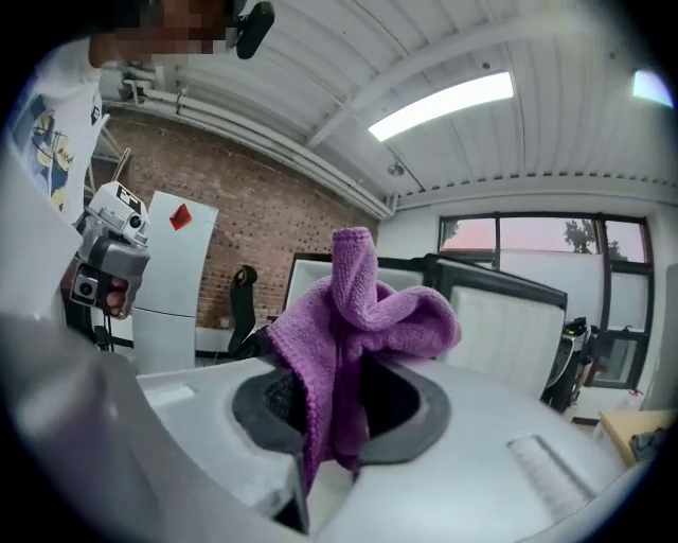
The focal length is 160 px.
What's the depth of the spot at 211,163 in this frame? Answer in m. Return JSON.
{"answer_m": 1.139}
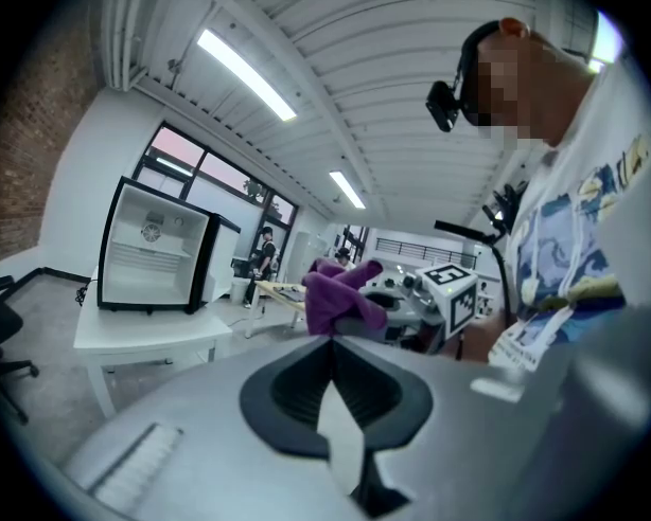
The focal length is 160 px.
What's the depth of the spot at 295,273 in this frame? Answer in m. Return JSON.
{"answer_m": 3.425}
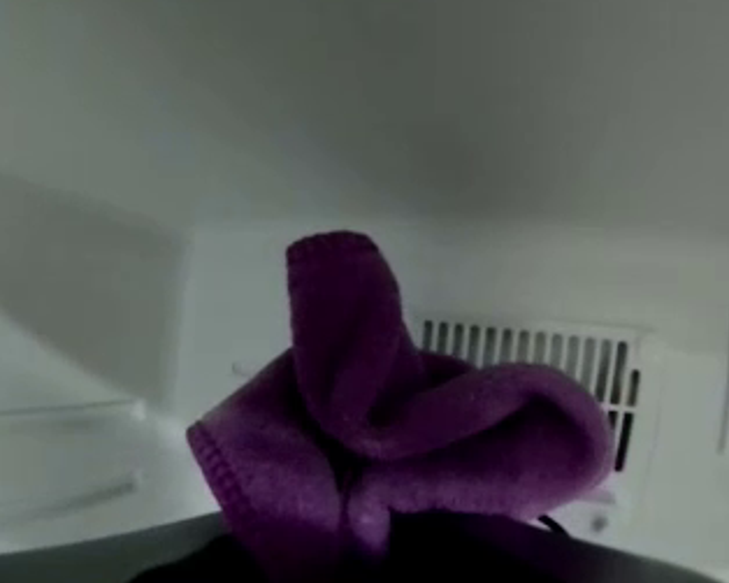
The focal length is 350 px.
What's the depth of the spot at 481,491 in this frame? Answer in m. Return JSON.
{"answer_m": 0.086}
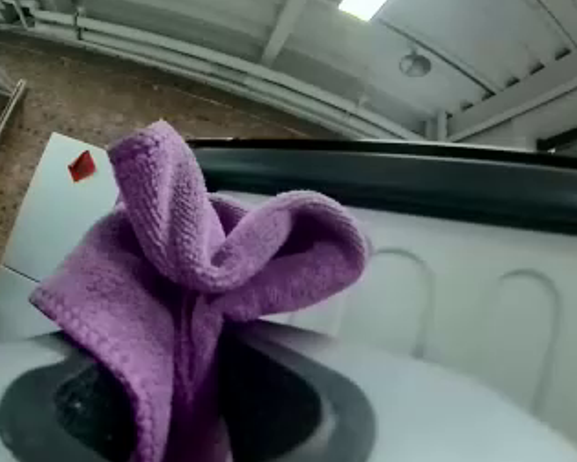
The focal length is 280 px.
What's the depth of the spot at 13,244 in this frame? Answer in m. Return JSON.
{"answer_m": 0.915}
